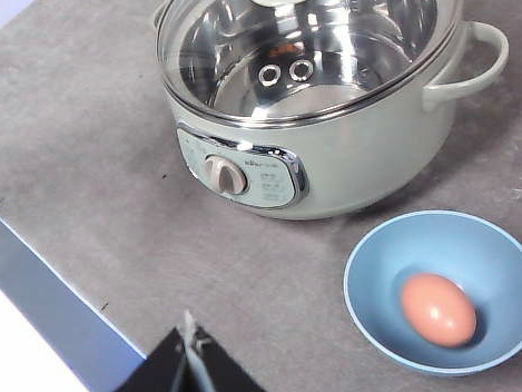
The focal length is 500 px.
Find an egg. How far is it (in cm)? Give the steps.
Position in the image: (439, 309)
Endpoints: (417, 331), (460, 288)
Size in pixels = √((460 - 417)² + (331 - 288)²) = 61 px
Physical size ≈ 4.3 cm
Distance from the camera = focal length × physical size / size in pixels = 500 × 4.3 / 61 = 35.2 cm
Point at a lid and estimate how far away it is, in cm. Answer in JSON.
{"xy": [243, 61], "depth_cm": 48.1}
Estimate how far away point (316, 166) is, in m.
0.370
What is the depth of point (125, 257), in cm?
49.9
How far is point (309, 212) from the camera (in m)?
0.417
